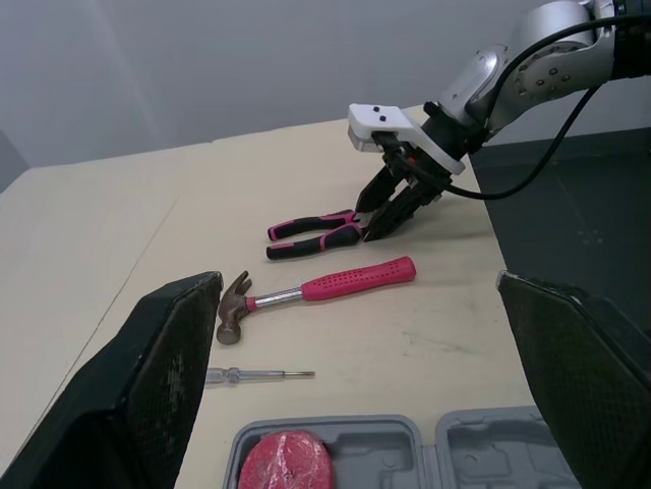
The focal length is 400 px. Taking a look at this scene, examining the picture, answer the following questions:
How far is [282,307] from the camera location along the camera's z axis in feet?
1.206

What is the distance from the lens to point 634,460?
0.199 ft

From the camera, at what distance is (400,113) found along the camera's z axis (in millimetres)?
341

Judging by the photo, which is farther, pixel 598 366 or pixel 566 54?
pixel 566 54

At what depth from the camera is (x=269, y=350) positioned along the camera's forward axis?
0.333m

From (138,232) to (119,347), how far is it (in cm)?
50.7

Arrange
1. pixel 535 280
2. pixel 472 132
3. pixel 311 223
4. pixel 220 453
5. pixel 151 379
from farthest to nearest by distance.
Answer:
pixel 311 223 > pixel 472 132 > pixel 220 453 > pixel 535 280 > pixel 151 379

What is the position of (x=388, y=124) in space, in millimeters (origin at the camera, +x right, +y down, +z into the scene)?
(50, -98, 328)

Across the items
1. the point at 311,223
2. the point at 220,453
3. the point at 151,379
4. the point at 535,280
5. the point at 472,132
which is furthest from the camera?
the point at 311,223

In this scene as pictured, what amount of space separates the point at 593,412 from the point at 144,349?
76mm

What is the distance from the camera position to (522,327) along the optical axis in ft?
0.294

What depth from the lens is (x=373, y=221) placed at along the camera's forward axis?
40.1cm

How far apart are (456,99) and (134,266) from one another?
1.286 ft

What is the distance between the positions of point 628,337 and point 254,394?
0.281m

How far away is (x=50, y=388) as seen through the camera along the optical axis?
1.171 feet

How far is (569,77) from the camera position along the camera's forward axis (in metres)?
0.291

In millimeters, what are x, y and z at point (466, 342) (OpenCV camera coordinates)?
(106, 74, 301)

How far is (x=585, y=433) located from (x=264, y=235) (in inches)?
15.92

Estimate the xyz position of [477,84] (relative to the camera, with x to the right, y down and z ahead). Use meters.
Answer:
(0.122, -0.130, 0.321)

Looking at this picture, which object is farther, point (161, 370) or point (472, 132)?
point (472, 132)

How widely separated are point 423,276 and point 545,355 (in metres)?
0.280

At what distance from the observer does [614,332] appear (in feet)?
0.212
